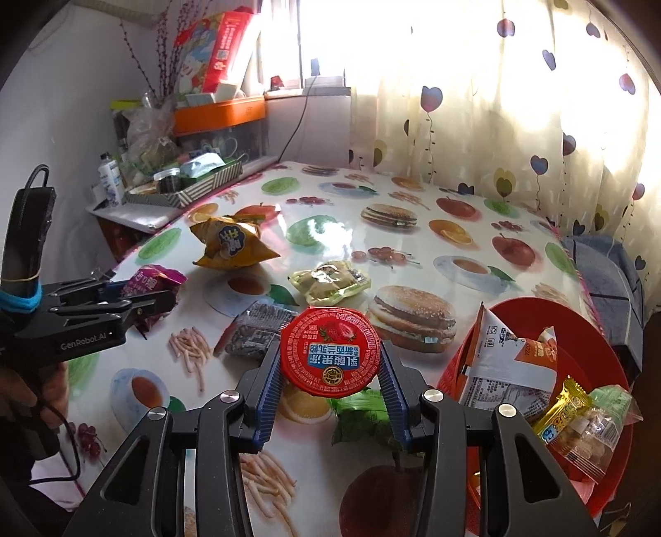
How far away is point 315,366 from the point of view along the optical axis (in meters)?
0.099

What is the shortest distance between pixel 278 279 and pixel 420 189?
0.382 meters

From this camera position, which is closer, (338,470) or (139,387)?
(338,470)

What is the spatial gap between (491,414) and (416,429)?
29 millimetres

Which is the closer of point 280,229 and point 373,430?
point 373,430

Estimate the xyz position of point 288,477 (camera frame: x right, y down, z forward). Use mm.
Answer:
(-28, 134, 134)

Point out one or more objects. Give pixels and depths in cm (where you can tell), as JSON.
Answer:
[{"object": "green foil packet", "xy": [360, 413], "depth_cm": 13.8}, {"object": "green-tinted clear wrapper", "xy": [616, 403]}, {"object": "blue badge", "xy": [229, 244], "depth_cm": 27.1}, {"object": "round red plastic basket", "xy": [584, 344]}, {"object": "pale yellow-green vacuum pouch", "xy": [329, 279], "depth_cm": 25.4}, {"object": "red foil lid", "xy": [329, 351], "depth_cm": 10.2}]

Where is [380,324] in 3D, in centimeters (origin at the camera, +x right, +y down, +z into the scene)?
(4.7, 4.1, 23.5)

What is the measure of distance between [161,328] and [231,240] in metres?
0.127

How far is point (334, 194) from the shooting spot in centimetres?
46.2

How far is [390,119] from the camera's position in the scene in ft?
1.565

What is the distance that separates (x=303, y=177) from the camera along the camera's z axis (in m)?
0.537

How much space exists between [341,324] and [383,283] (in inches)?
6.95

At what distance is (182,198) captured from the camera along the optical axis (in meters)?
0.457

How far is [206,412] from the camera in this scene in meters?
0.066

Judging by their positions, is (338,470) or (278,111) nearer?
(338,470)

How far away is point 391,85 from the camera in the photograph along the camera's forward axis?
42.3cm

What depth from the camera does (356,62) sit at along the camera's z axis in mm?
466
